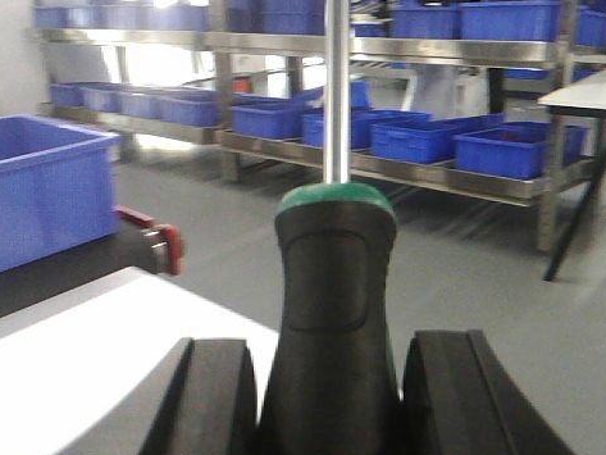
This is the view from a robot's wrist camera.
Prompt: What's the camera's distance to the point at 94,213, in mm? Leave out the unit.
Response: 1080

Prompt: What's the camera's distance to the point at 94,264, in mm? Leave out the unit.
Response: 1057

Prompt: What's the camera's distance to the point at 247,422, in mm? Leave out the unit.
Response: 95

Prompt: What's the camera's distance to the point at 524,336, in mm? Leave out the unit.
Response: 2085

